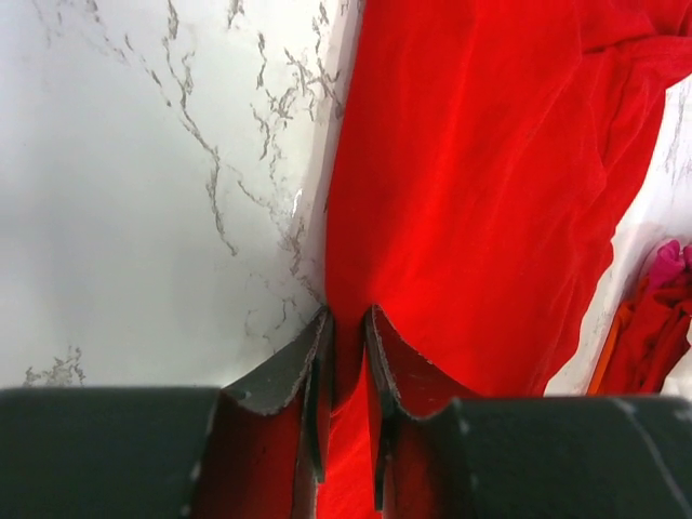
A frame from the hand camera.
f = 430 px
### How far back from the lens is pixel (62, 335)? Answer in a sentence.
I'd say 9.9 centimeters.

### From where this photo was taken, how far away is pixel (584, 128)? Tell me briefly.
Looks like 21.5 centimeters.

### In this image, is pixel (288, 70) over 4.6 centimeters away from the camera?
yes

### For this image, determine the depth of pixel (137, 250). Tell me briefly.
10.4 centimeters or so.

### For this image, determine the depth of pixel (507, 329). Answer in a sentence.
The camera is 23.8 centimeters from pixel (507, 329).

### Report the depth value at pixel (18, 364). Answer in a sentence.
The camera is 9.6 centimeters from pixel (18, 364).

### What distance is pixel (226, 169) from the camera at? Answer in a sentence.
That's 11.1 centimeters.

